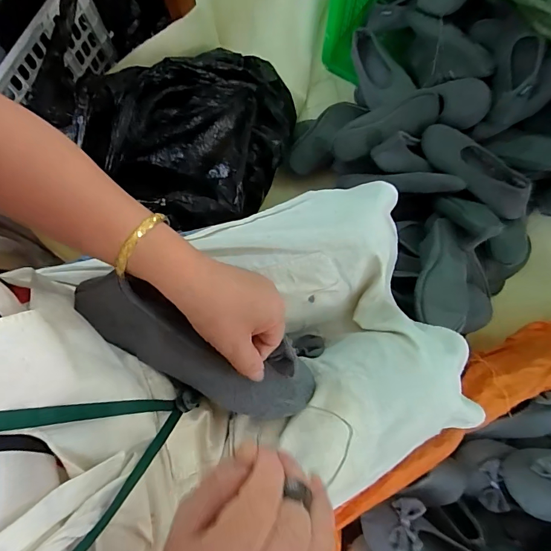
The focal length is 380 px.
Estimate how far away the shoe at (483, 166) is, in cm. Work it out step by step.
Edge pixels: (422, 134), (526, 209)
True size across the line of sight ~ 25.2 cm
Size in pixels = sqrt((526 - 422)**2 + (209 - 134)**2) = 128 px
Depth = focal length * true size / size in pixels = 380 * 25.2 / 128 = 74.8 cm
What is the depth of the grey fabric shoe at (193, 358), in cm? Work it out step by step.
Edge pixels: (75, 309), (315, 388)
True size across the line of sight ~ 23.2 cm
Size in pixels = sqrt((315 - 75)**2 + (388 - 309)**2) = 253 px
Depth = focal length * true size / size in pixels = 380 * 23.2 / 253 = 34.8 cm
